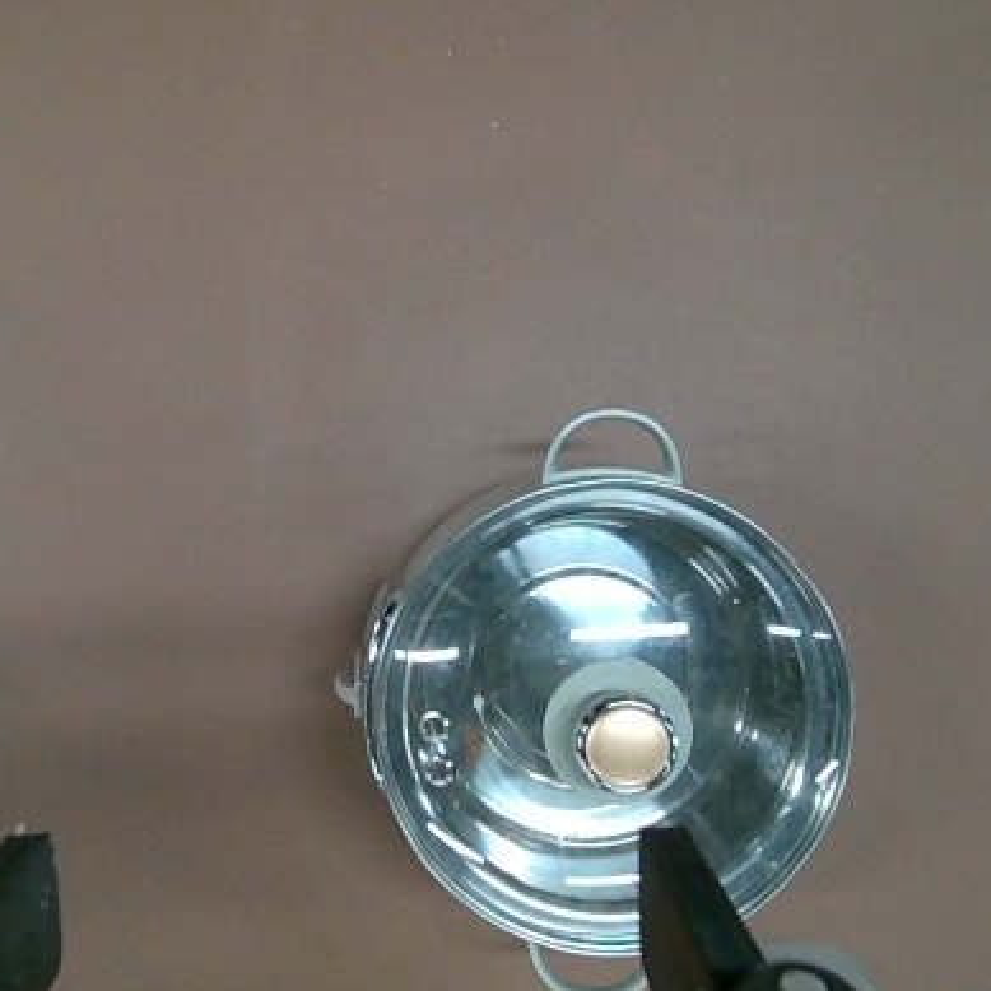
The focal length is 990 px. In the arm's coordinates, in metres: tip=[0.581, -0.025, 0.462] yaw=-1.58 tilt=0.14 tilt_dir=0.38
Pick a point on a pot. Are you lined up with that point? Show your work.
Pot: at (495, 694)
Where the gripper would land: (427, 602)
Offset right in the picture ≈ 0.039 m
Offset up in the picture ≈ -0.061 m
Picture right, in the arm's axes = (cos(yaw), sin(yaw)) = (cos(-1.58), sin(-1.58)) = (-0.009, -1.000)
Picture up, in the arm's axes = (-sin(yaw), cos(yaw)) = (1.000, -0.009)
Move = offset right × picture right + offset up × picture up = 0.039 × (-0.009, -1.000) + (-0.061) × (1.000, -0.009) = (-0.061, -0.038) m
New position = tip + move = (0.581, -0.025) + (-0.061, -0.038) = (0.520, -0.063) m
Distance to move = √((-0.061)² + (-0.038)²) = 0.072 m
Lined up (within 0.02 m)? 0.072 ≥ 0.02, so no
